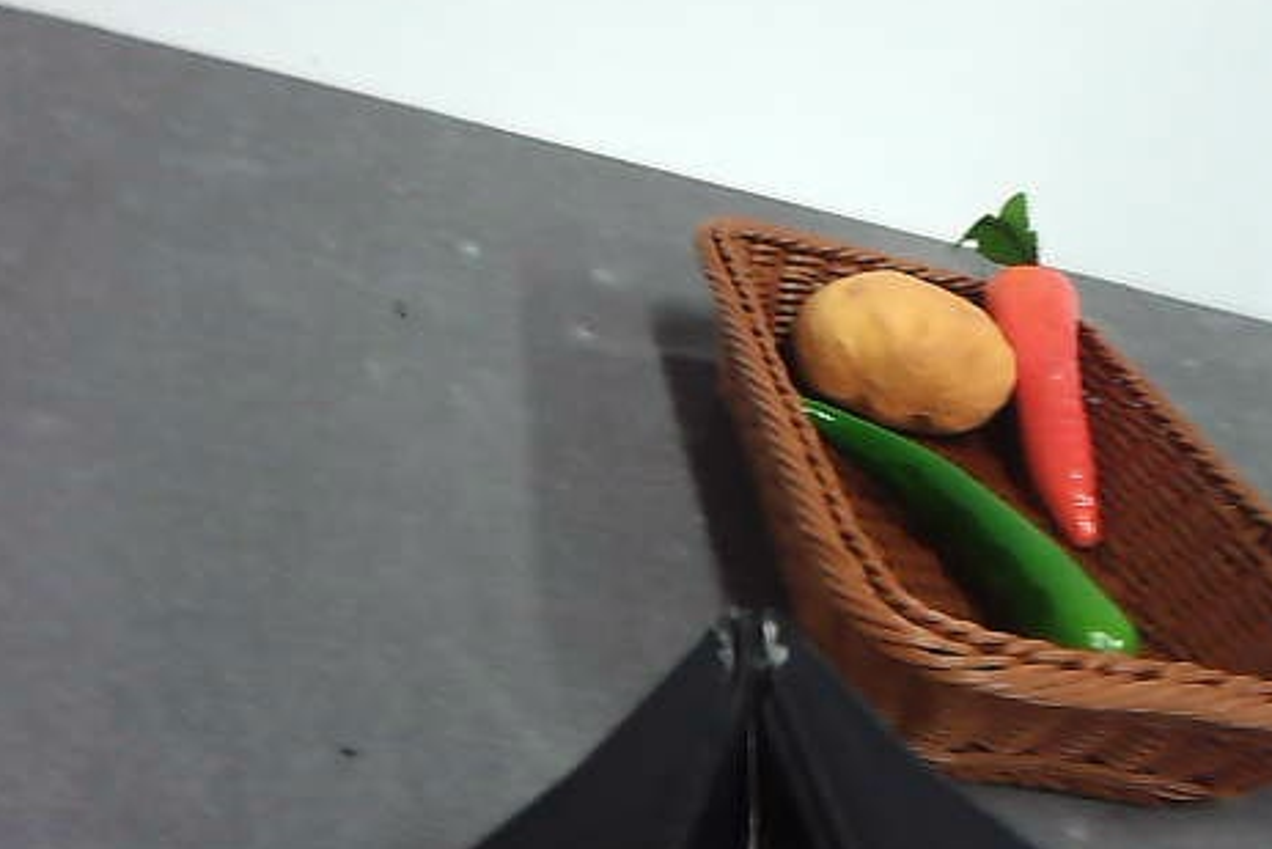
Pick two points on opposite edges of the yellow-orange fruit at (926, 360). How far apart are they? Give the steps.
True size ~ 9.1 cm
Endpoints: (801, 310), (1010, 394)
Size in pixels = sqrt((1010 - 801)**2 + (394 - 310)**2) = 225 px
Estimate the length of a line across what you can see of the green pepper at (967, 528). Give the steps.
True size ~ 2.7 cm
Endpoints: (942, 554), (998, 498)
Size in pixels = sqrt((998 - 942)**2 + (554 - 498)**2) = 79 px
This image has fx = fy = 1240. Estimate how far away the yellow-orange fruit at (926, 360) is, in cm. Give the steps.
Distance = focal length * true size / size in pixels = 1240 * 9.1 / 225 = 50.2 cm
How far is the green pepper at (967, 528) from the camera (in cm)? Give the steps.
Distance = focal length * true size / size in pixels = 1240 * 2.7 / 79 = 42.4 cm
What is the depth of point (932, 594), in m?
0.414
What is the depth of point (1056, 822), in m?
0.351
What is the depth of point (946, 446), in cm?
51.8
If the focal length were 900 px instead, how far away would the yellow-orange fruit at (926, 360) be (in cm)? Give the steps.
Distance = focal length * true size / size in pixels = 900 * 9.1 / 225 = 36.4 cm
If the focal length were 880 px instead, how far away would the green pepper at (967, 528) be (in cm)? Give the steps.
Distance = focal length * true size / size in pixels = 880 * 2.7 / 79 = 30.1 cm
